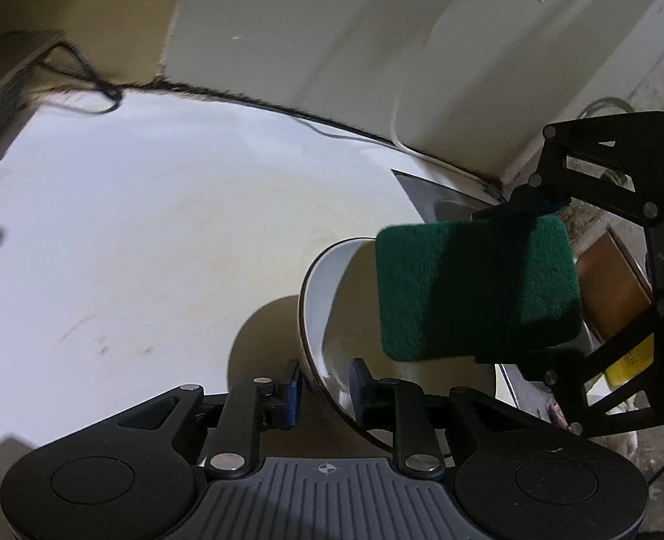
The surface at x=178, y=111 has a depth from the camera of 11 in.
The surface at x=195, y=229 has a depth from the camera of 8 in.
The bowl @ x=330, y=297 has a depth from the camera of 6 in.
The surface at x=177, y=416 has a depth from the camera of 3 in.
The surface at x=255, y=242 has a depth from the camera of 9 in.
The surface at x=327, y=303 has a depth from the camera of 6 in.
